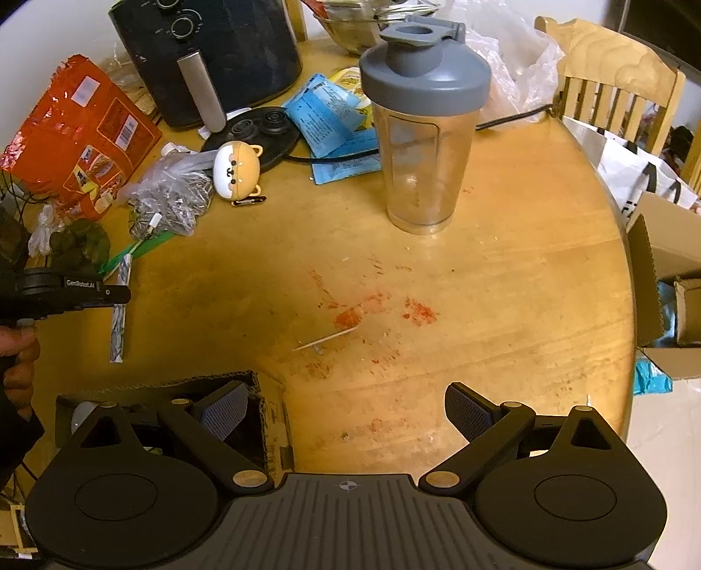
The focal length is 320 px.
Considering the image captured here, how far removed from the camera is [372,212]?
1.080ft

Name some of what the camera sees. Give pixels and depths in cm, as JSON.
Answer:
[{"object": "cardboard box", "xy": [267, 421], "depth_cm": 20.1}, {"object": "air fryer", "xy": [210, 57], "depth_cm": 33.1}, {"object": "toothpick", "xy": [326, 339], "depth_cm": 28.5}, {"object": "shaker bottle", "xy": [423, 145], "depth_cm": 20.5}]

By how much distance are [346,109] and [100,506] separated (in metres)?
0.398

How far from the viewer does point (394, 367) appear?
26.8 centimetres

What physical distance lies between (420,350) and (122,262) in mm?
348

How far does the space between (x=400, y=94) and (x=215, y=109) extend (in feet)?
1.049

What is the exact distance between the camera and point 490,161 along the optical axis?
0.338 m

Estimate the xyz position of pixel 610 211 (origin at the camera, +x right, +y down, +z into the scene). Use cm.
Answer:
(32.4, -11.7, 29.5)

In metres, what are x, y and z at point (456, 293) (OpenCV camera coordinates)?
(0.099, -0.012, 0.284)

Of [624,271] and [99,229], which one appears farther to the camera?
[99,229]

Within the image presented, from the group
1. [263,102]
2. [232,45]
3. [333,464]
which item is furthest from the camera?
[263,102]

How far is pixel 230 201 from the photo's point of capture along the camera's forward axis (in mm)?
365

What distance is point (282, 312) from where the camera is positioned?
30.1 cm

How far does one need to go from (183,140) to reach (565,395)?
2.014 ft

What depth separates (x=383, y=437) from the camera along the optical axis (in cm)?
24.8

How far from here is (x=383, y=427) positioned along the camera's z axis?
0.251 meters

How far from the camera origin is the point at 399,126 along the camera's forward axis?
0.196 m

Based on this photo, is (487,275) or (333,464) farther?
(487,275)
